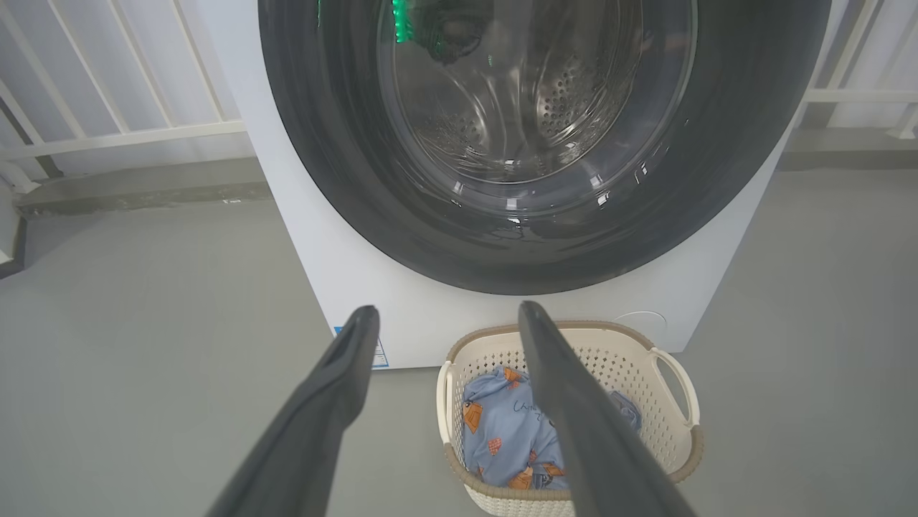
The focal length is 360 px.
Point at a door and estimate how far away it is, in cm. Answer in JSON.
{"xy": [338, 180], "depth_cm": 36.0}
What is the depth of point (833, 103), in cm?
119.4
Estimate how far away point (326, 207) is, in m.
0.41
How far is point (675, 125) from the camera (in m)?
0.34
